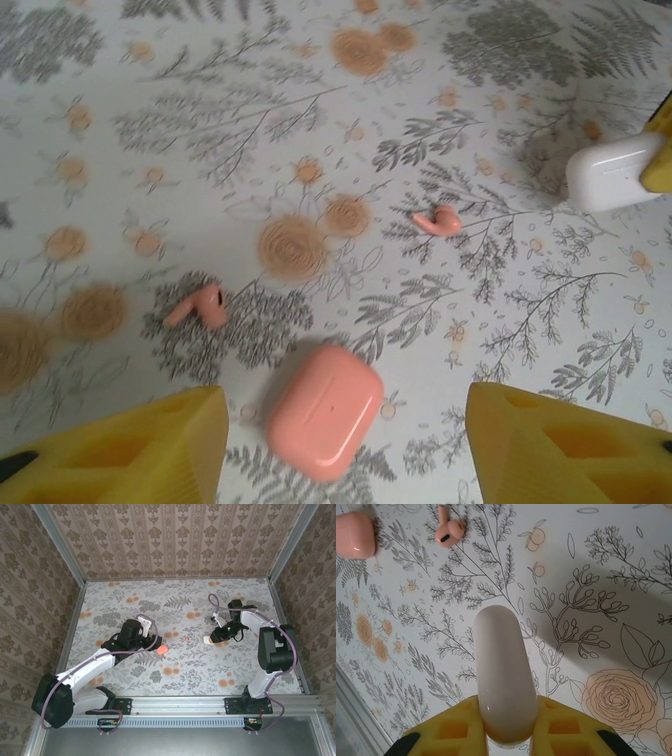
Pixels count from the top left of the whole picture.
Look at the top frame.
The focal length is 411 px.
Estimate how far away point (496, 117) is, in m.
0.326
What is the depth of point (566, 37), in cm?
39.5
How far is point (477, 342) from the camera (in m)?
0.248
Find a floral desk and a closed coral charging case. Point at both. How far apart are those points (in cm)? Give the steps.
Floral desk: at (526, 346), depth ≈ 25.6 cm
Closed coral charging case: at (324, 412), depth ≈ 19.1 cm
Offset in the image plane ≈ 12.6 cm
Depth offset = 25.6 − 19.1 = 6.5 cm
Total distance = √(offset in the image plane² + depth offset²) = √(12.6² + 6.5²) = 14.2 cm
